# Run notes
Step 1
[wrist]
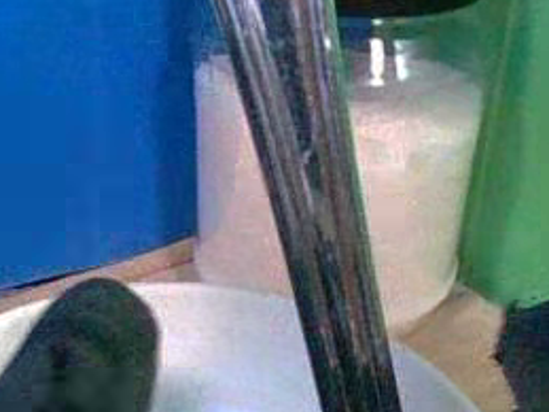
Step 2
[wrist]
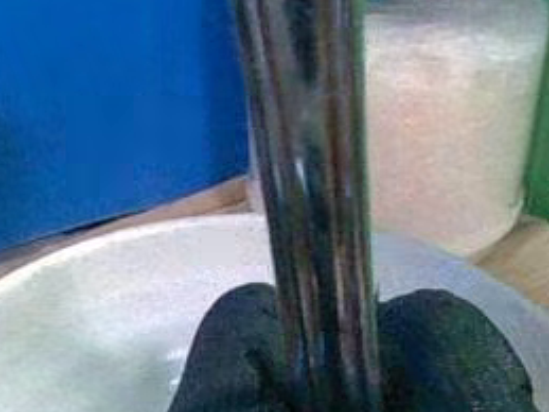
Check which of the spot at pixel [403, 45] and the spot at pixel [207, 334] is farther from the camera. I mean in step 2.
The spot at pixel [403, 45]
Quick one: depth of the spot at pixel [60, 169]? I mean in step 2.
33.6cm
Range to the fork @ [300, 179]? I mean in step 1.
8.0cm
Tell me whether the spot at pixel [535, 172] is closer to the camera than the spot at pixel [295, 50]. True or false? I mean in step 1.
False
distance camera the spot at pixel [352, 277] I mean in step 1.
8.1cm
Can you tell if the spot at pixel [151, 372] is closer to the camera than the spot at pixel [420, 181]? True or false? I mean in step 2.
True
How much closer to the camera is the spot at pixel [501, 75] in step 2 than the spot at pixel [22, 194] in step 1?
7.4cm
